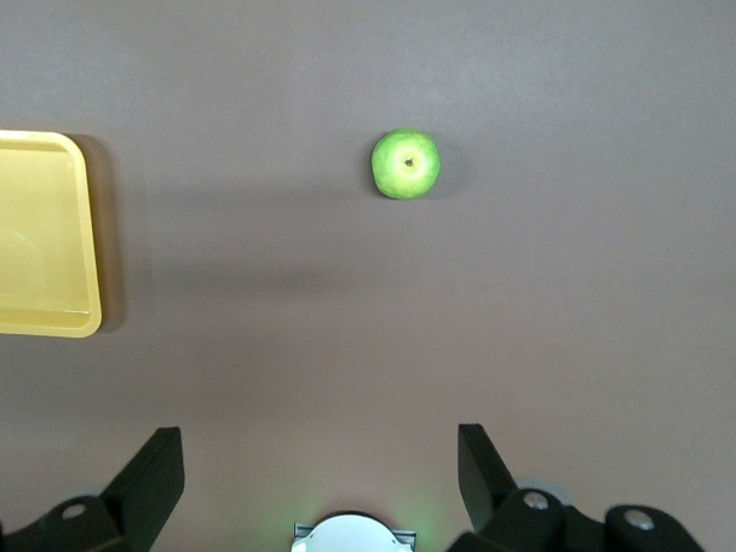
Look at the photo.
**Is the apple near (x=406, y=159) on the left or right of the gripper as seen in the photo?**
right

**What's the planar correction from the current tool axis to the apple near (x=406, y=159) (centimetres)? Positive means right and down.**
(7.2, -13.0)

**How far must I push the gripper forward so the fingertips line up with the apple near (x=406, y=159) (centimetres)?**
34.9

